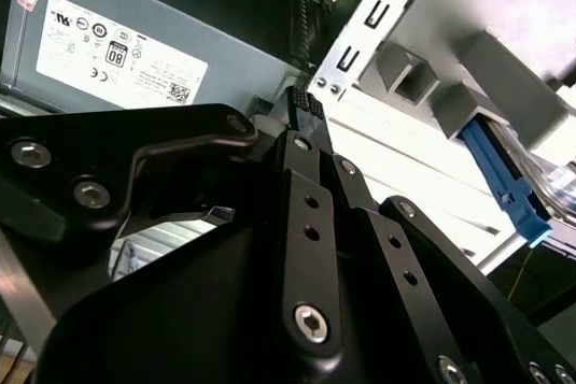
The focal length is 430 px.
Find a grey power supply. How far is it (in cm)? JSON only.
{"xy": [132, 16], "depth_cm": 19.5}
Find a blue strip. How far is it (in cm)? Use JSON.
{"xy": [510, 192], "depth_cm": 27.9}
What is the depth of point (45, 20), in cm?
19.8
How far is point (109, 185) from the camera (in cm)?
7.6
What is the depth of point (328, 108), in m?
0.199
